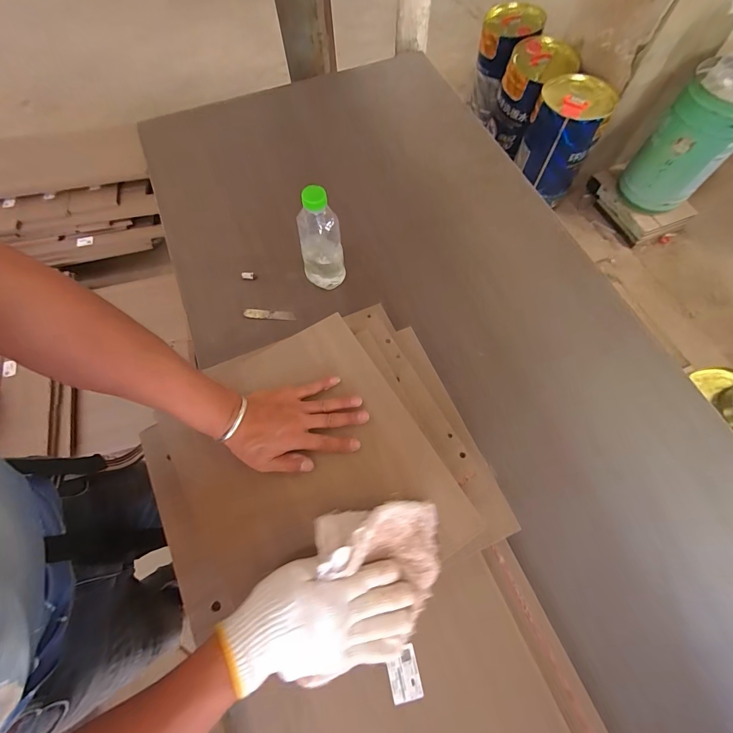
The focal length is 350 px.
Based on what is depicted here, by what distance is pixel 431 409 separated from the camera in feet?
1.754

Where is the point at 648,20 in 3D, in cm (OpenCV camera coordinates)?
(91.9, -112.7, 115.0)

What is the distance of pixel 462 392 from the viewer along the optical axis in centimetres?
70.6

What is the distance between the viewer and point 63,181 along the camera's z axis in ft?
4.333

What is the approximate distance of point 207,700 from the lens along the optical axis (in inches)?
12.00

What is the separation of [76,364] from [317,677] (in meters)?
0.390

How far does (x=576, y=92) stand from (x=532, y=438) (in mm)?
1376

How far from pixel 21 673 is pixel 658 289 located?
199.5 centimetres

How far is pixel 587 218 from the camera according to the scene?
61.67 inches

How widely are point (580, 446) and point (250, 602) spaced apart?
0.593 meters

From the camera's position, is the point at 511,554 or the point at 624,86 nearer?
the point at 511,554

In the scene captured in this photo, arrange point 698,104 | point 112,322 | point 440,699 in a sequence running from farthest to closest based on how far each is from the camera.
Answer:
1. point 698,104
2. point 440,699
3. point 112,322

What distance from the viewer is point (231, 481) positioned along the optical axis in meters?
0.464

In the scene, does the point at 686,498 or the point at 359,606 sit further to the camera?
the point at 686,498

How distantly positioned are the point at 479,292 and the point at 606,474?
409 mm

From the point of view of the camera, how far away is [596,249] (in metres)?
1.495

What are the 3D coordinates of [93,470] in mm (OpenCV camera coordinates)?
(-414, 158, 534)

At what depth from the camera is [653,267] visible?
4.840 feet

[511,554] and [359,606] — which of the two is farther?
[511,554]

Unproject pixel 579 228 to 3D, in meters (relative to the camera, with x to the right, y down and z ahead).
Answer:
(0.932, -0.605, 1.543)

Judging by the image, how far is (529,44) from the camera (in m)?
1.350

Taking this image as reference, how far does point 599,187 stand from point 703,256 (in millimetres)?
507

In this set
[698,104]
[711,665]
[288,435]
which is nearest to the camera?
[288,435]
